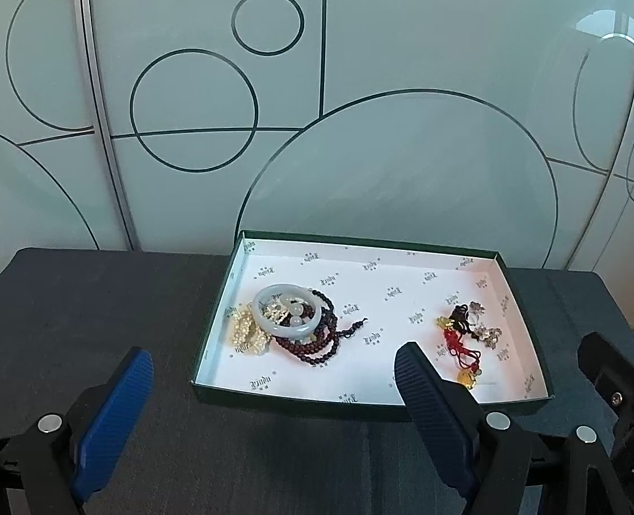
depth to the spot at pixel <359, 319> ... 0.359 m
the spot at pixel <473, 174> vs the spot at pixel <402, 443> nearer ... the spot at pixel <402, 443>
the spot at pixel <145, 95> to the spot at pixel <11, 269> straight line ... 0.327 m
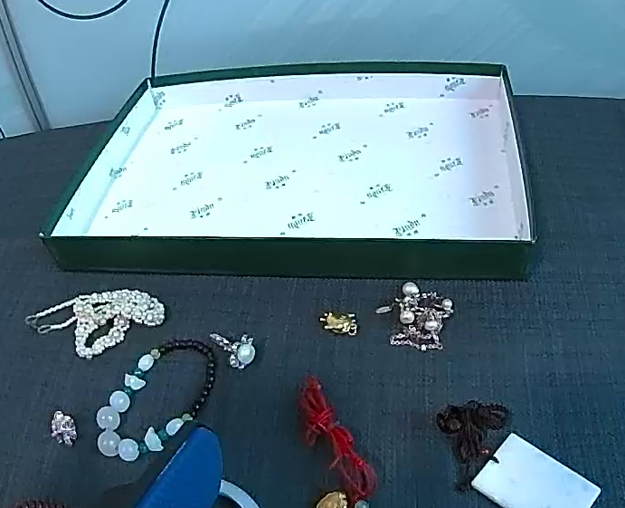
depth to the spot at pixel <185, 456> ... 0.098 m
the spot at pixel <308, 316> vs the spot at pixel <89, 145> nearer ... the spot at pixel <308, 316>
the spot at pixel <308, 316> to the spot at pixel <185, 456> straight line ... 0.232 m
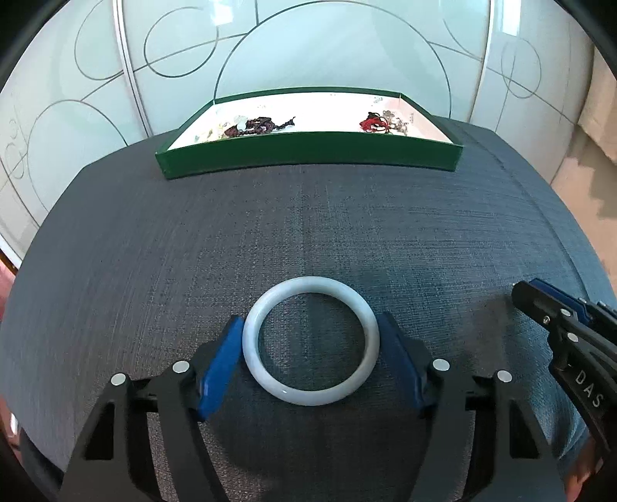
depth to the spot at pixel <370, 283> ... 0.137 m
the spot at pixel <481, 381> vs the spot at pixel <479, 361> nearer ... the spot at pixel <481, 381>
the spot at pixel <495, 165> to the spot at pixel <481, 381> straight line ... 0.327 m
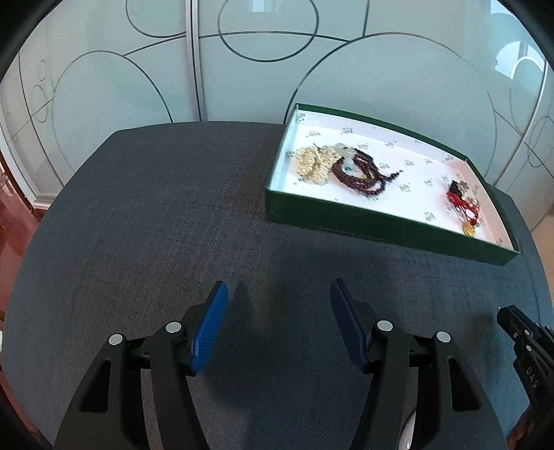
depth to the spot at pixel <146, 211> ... 0.180 m
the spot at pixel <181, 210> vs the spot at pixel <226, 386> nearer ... the spot at pixel <226, 386>
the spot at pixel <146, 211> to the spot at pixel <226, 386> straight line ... 0.170 m
